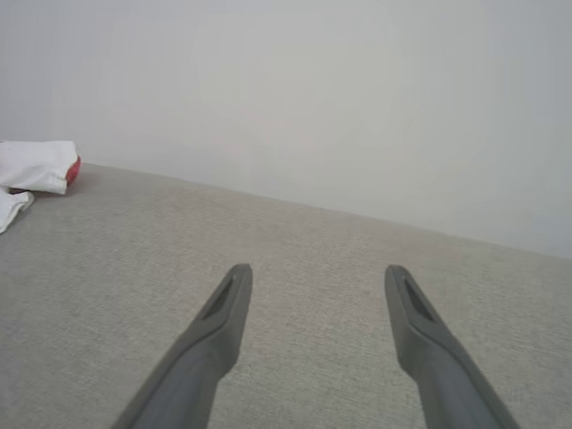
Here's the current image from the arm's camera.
ok so pixel (434, 118) and pixel (84, 24), which one is further away from the camera in this shot
pixel (84, 24)
Pixel (355, 92) is how far from the camera (centimetres)?
51.3
what depth is pixel (100, 14) at
Give it in centimetres.
59.0
quick q: pixel (201, 23) under 20 centimetres from the cam?
no
